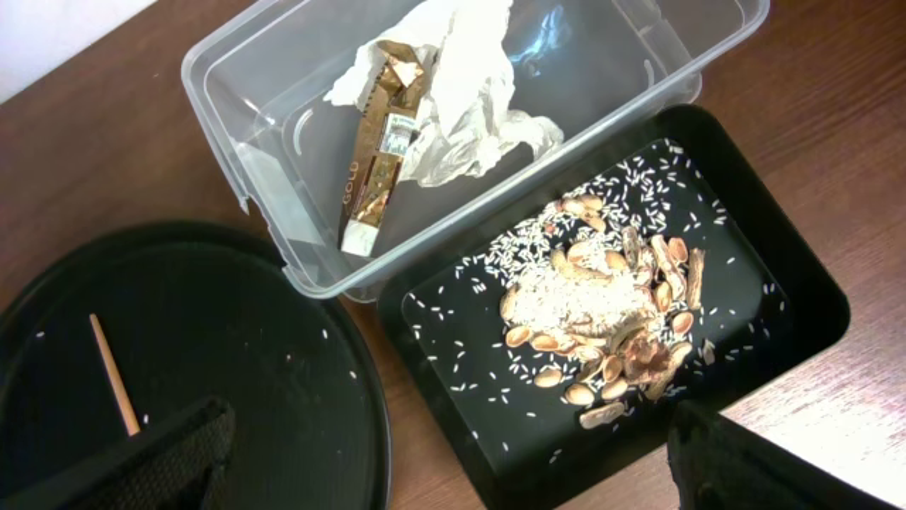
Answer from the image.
Is the tool tip left of the shallow black rectangular tray at (535, 459)?
yep
I'm the arm. In my wrist camera, how far is the shallow black rectangular tray at (535, 459) above or below where I'm pointing? I need it in inches.
down 8.1 in
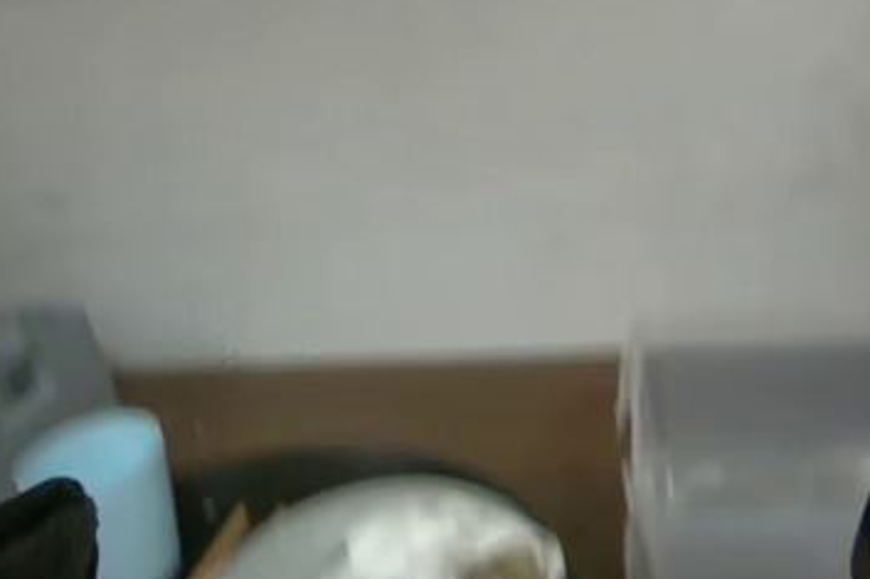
Is the tool tip left of the light blue cup at (102, 452)?
nope
